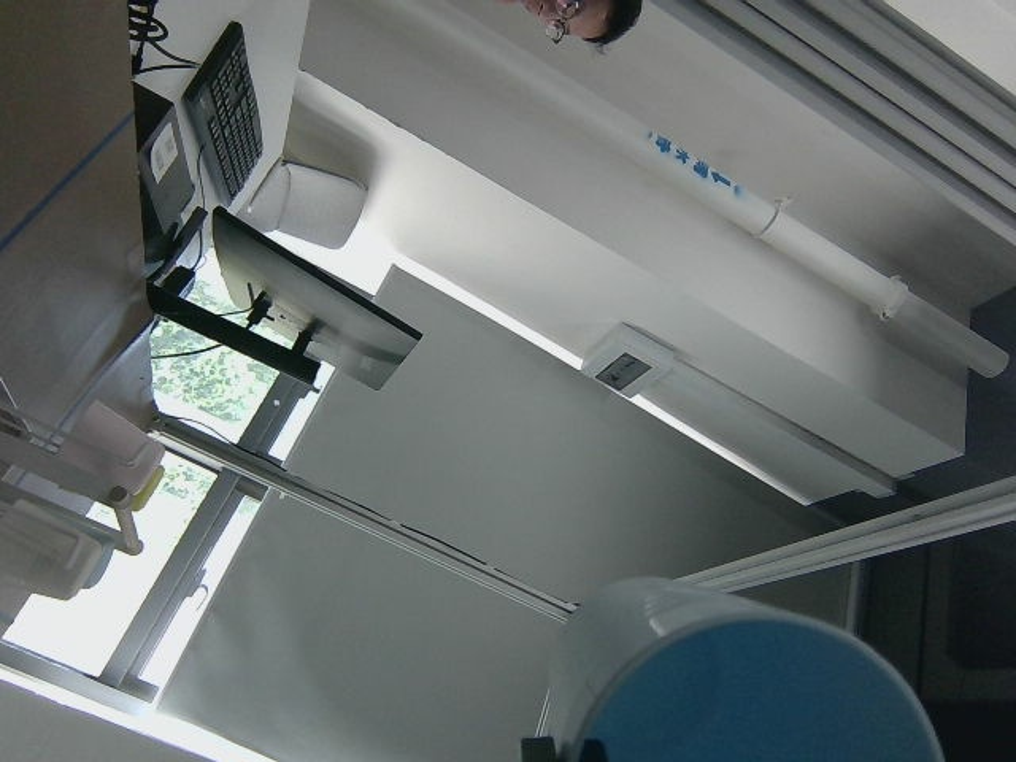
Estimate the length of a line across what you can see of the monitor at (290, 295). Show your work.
True span ≈ 31.2 cm
Opposite edges: (216, 251), (401, 362)
Span in pixels = √((401 - 216)² + (362 - 251)²) = 216 px
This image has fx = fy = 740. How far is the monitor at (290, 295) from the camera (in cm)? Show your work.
Distance = focal length · true span / span in pixels = 740 · 31.2 / 216 = 106.9 cm
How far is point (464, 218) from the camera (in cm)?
251.2
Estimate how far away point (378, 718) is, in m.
2.40
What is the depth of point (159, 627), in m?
2.40
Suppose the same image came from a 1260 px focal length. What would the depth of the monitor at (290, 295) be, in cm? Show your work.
Distance = focal length · true span / span in pixels = 1260 · 31.2 / 216 = 182.0 cm
